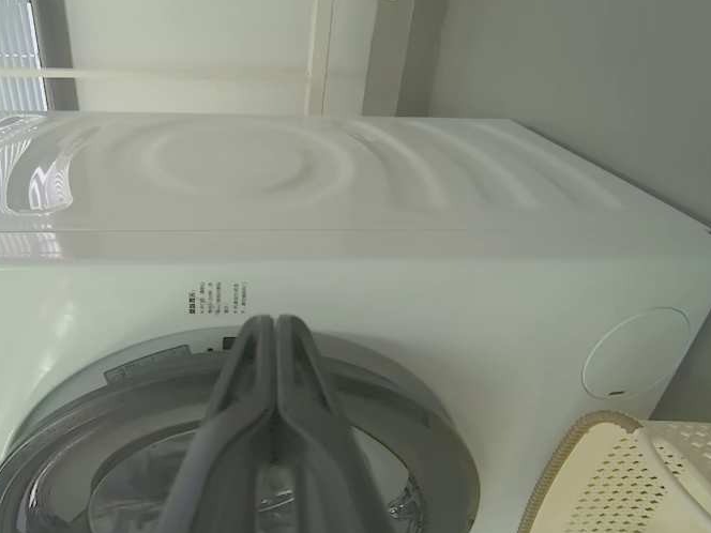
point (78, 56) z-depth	1.202 metres
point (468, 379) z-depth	0.518 metres
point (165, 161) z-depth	0.568 metres
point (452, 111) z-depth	1.119 metres
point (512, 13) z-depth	0.920 metres
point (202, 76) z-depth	1.278 metres
